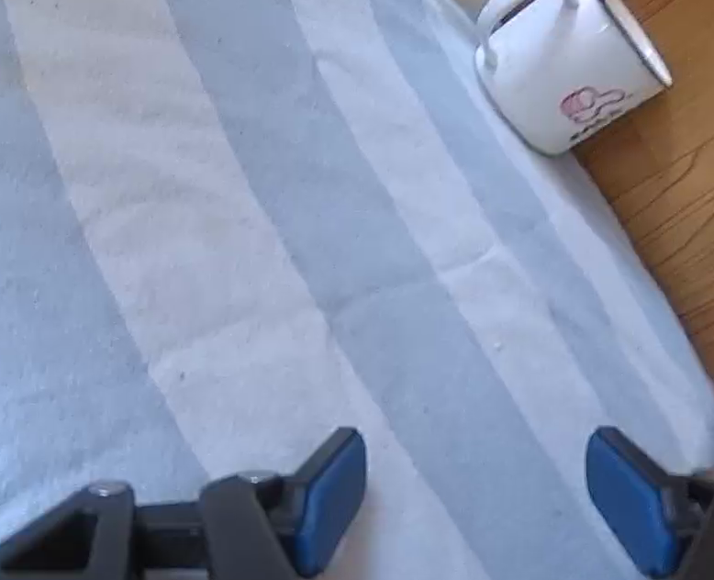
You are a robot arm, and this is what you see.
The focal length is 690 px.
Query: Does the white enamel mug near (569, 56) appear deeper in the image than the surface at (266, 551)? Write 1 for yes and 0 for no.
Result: 1
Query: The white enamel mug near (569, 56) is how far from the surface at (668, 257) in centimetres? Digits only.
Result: 15.3
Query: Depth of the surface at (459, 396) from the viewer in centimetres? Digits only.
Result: 21.5
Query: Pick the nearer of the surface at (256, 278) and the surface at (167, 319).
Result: surface at (167, 319)
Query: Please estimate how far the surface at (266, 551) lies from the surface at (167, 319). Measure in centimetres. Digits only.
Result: 8.5
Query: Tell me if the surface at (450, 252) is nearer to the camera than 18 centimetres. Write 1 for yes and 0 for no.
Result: 0
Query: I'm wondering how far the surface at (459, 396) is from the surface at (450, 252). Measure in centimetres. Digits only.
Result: 6.1
